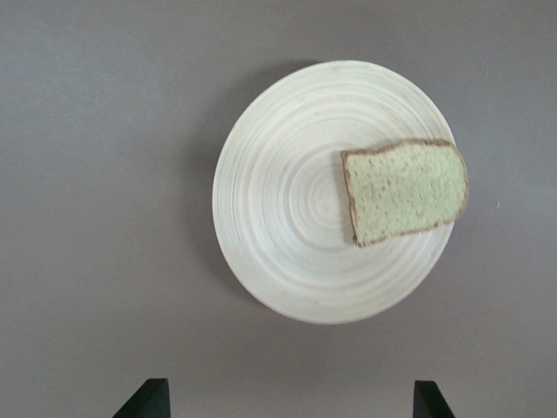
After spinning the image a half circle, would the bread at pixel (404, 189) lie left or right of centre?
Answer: left
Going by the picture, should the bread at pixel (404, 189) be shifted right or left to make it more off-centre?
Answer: right
